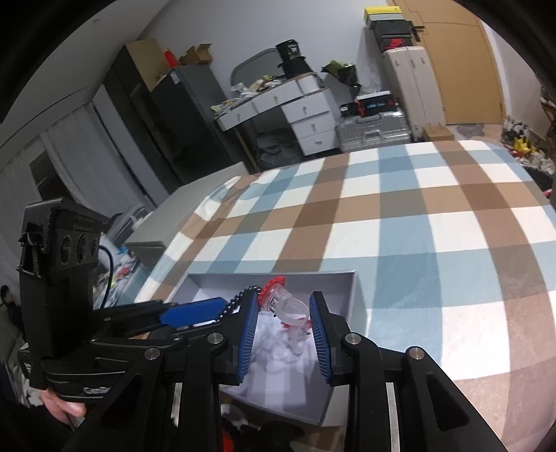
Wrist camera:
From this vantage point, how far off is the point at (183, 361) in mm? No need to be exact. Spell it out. sixty-six millimetres
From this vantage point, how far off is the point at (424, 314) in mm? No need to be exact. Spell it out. one hundred forty millimetres
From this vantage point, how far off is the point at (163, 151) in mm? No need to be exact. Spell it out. two thousand one hundred nine millimetres
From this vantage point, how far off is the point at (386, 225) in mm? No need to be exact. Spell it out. two hundred thirty-five millimetres
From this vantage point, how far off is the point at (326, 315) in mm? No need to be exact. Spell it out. ninety-five millimetres
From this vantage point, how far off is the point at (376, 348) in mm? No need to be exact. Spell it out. sixty-eight millimetres
